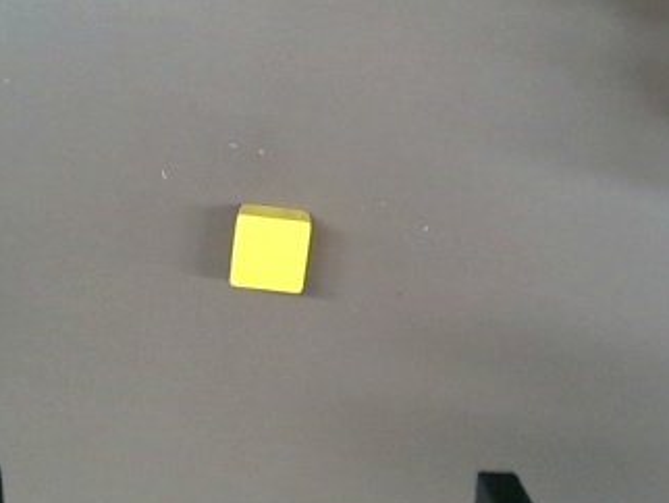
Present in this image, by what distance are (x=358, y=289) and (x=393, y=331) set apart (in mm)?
41

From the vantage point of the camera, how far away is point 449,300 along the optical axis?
1.966 feet

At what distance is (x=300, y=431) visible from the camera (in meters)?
0.616

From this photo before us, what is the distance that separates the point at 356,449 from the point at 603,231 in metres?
0.245

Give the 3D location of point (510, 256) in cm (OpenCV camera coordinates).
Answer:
(12.7, 0.3, 59.4)

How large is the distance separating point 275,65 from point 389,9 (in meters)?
0.089

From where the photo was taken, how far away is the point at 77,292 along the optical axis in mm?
586

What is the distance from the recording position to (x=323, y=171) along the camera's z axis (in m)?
0.575

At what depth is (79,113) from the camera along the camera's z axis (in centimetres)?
55.9

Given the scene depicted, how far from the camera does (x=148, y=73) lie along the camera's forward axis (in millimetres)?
555

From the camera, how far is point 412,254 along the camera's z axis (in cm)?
59.1

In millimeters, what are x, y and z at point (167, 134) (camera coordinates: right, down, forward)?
(-119, -84, 565)

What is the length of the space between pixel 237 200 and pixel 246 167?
2.5cm

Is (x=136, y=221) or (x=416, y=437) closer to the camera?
(x=136, y=221)

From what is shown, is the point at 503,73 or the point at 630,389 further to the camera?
the point at 630,389

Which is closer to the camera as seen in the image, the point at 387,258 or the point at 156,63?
the point at 156,63

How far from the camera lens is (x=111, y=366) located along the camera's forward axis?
0.599 m

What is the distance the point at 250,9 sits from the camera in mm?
549

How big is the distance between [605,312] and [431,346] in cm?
13.1

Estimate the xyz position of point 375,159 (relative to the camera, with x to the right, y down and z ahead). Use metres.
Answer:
(0.029, -0.067, 0.575)

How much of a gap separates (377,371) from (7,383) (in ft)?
0.909
